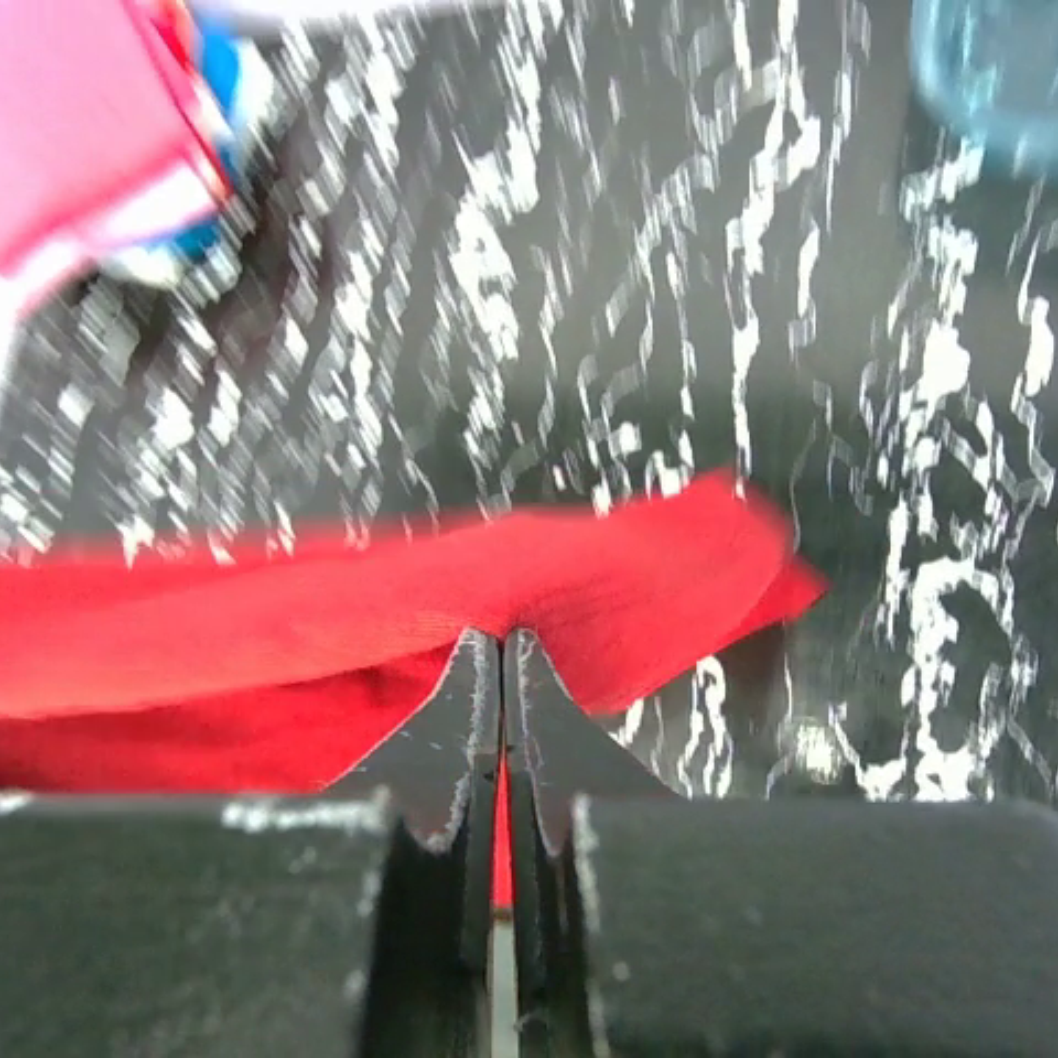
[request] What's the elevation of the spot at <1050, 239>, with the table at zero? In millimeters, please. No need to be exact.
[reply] 0
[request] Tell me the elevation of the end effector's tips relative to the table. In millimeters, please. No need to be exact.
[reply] 421
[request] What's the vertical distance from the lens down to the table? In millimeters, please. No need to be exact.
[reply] 561
